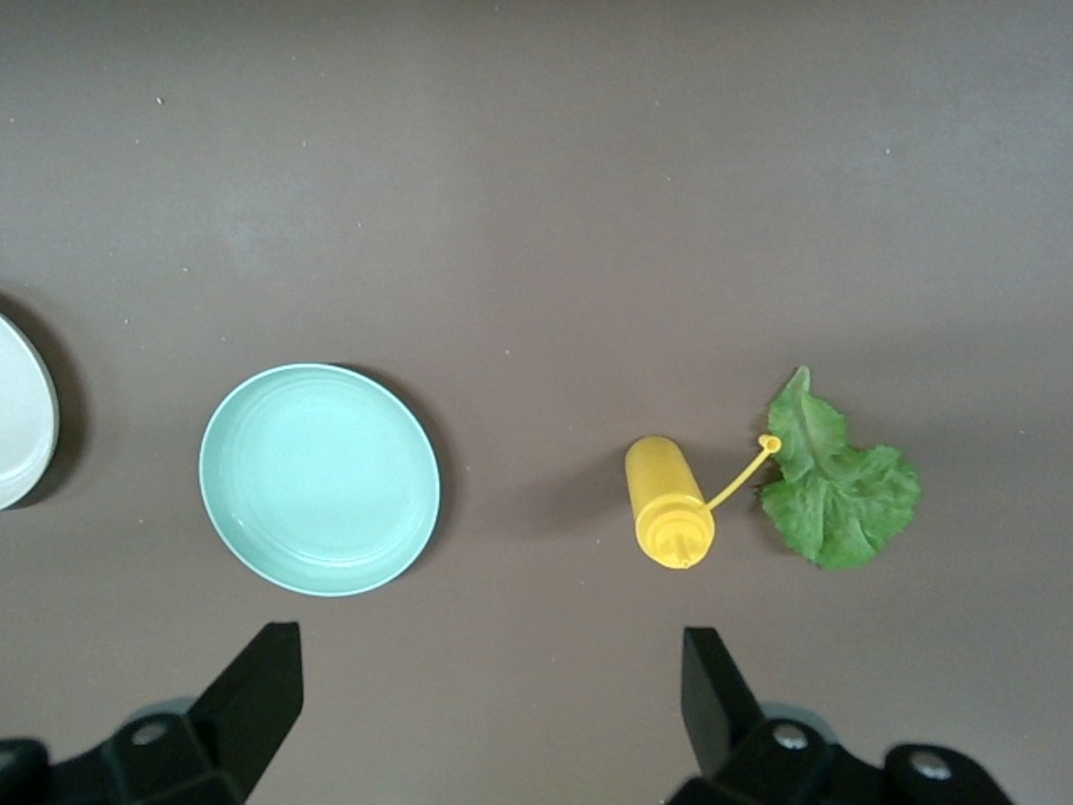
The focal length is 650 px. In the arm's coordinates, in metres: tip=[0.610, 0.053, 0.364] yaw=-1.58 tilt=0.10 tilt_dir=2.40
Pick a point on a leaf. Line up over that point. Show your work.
Leaf: at (844, 498)
Spot straight below the gripper: (552, 394)
Error right in the image ~ 0.234 m
Error up in the image ~ -0.084 m
Image right, in the arm's axes = (cos(yaw), sin(yaw)) = (cos(-1.58), sin(-1.58)) = (-0.009, -1.000)
Image up, in the arm's axes = (-sin(yaw), cos(yaw)) = (1.000, -0.009)
Move = error right * image right + error up * image up = 0.234 * (-0.009, -1.000) + (-0.084) * (1.000, -0.009) = (-0.086, -0.233) m
Goal = tip + move = (0.610, 0.053) + (-0.086, -0.233) = (0.524, -0.180) m
Distance to move = sqrt((-0.086)**2 + (-0.233)**2) = 0.248 m
Lined up before the move (within 0.02 m)? 0.248 >= 0.02, so no
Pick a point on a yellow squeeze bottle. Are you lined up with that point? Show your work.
Yellow squeeze bottle: at (673, 515)
Spot straight below the gripper: (552, 394)
Error right in the image ~ 0.076 m
Error up in the image ~ -0.048 m
Image right, in the arm's axes = (cos(yaw), sin(yaw)) = (cos(-1.58), sin(-1.58)) = (-0.009, -1.000)
Image up, in the arm's axes = (-sin(yaw), cos(yaw)) = (1.000, -0.009)
Move = error right * image right + error up * image up = 0.076 * (-0.009, -1.000) + (-0.048) * (1.000, -0.009) = (-0.049, -0.076) m
Goal = tip + move = (0.610, 0.053) + (-0.049, -0.076) = (0.561, -0.023) m
Distance to move = sqrt((-0.049)**2 + (-0.076)**2) = 0.090 m
Lined up (within 0.02 m)? 0.090 >= 0.02, so no
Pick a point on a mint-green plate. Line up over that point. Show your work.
Mint-green plate: at (319, 465)
Spot straight below the gripper: (552, 394)
Error right in the image ~ -0.193 m
Error up in the image ~ -0.060 m
Image right, in the arm's axes = (cos(yaw), sin(yaw)) = (cos(-1.58), sin(-1.58)) = (-0.009, -1.000)
Image up, in the arm's axes = (-sin(yaw), cos(yaw)) = (1.000, -0.009)
Move = error right * image right + error up * image up = -0.193 * (-0.009, -1.000) + (-0.060) * (1.000, -0.009) = (-0.058, 0.194) m
Goal = tip + move = (0.610, 0.053) + (-0.058, 0.194) = (0.552, 0.247) m
Distance to move = sqrt((-0.058)**2 + 0.194**2) = 0.202 m
Lined up before the move (within 0.02 m)? 0.202 >= 0.02, so no
